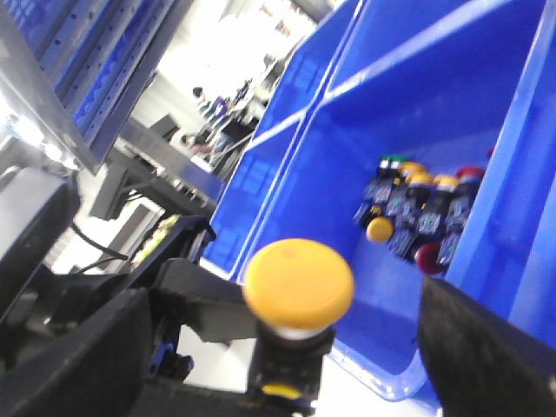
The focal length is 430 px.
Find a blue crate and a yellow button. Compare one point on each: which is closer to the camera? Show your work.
Blue crate: pixel (433, 100), depth ~ 52.0 cm
Yellow button: pixel (298, 282), depth ~ 14.4 cm
Comparison: 14.4 < 52.0
Closer to the camera: yellow button
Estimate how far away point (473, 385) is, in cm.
8.8
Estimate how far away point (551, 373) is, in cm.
7.1
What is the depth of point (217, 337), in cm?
22.3
